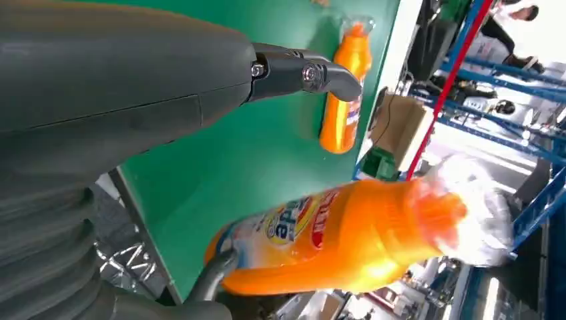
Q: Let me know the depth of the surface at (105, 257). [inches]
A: Around 45.7 inches.
